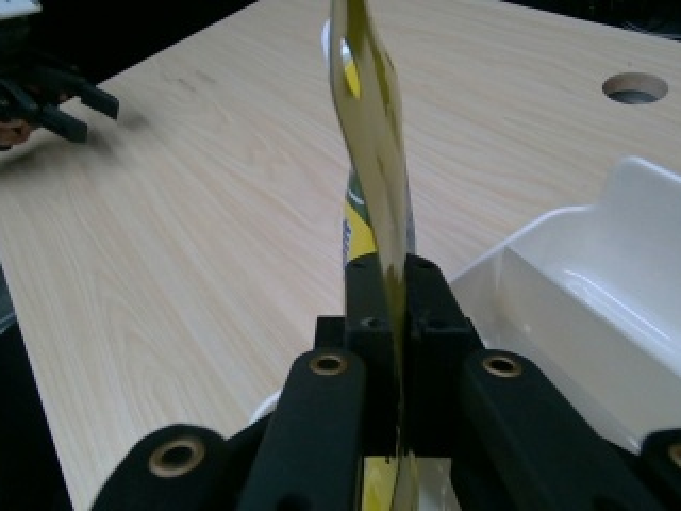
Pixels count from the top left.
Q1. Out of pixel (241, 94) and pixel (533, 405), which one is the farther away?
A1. Pixel (241, 94).

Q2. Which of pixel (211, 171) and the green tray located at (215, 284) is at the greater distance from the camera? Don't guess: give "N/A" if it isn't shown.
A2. N/A

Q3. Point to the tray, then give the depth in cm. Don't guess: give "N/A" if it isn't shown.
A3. (658, 277), 23.9 cm

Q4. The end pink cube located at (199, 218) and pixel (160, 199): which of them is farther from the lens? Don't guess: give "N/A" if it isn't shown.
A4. N/A

